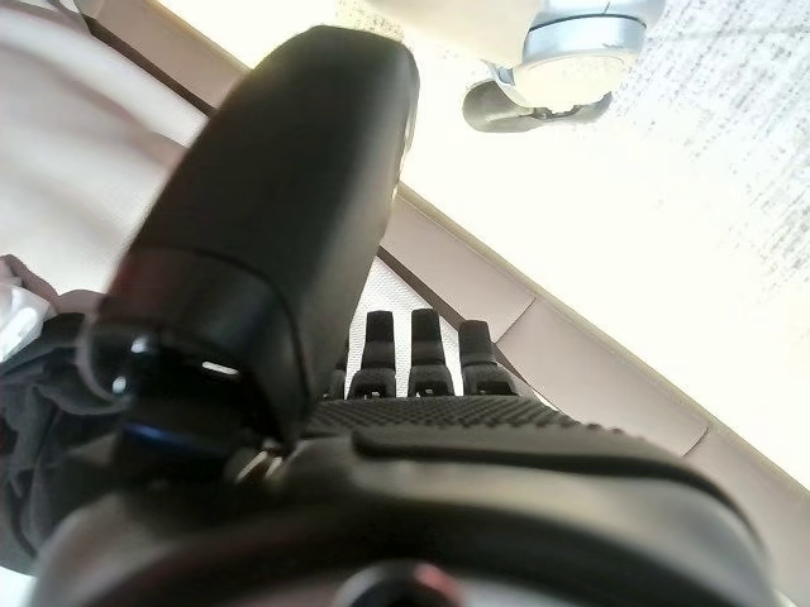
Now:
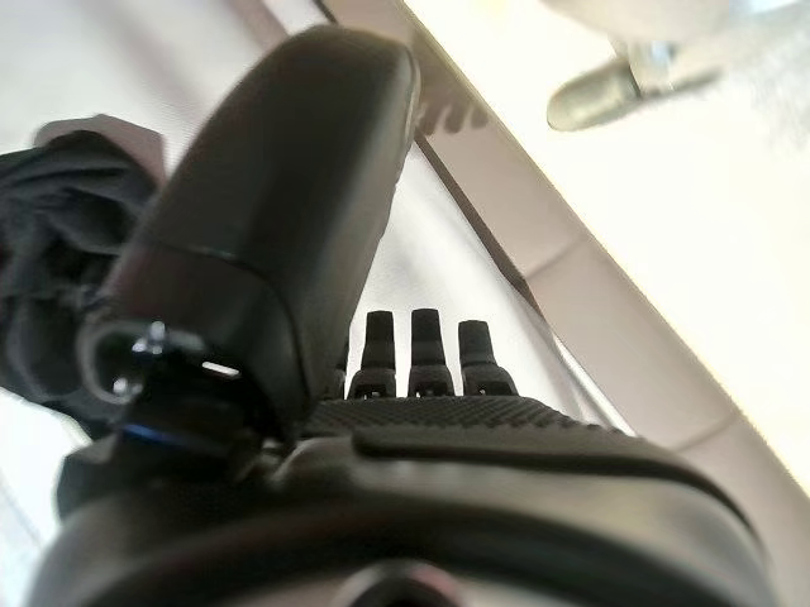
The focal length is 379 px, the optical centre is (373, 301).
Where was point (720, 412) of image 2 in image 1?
[697, 426]
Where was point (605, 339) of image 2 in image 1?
[579, 384]
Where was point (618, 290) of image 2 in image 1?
[577, 338]
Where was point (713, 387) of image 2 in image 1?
[683, 404]
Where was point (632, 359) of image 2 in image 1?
[606, 396]
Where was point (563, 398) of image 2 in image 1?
hidden
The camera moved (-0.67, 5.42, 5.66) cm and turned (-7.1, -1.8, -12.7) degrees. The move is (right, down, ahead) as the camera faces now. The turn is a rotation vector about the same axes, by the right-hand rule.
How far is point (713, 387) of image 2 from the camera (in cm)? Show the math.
Same point in image 1: (683, 404)
Lens distortion: small
Corrected for the turn = (683, 404) rotated by (7.1, 1.8, 12.7) degrees = (666, 423)
Parallax in x = 666 − 713 = -47 px
Pixels from centre = 666 − 373 = 293 px
Depth = (focal length × move right − pixels from centre × move ahead) ÷ parallax = (379 × (-0.67) − 293 × 5.66) ÷ (-47) = (-253.93 − 1658.38) ÷ (-47) = -1912.31 ÷ (-47) = 40.7 cm
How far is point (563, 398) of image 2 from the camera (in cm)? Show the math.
Same point in image 1: hidden, so can't triangulate
Depth by eye ≈ 34.3 cm
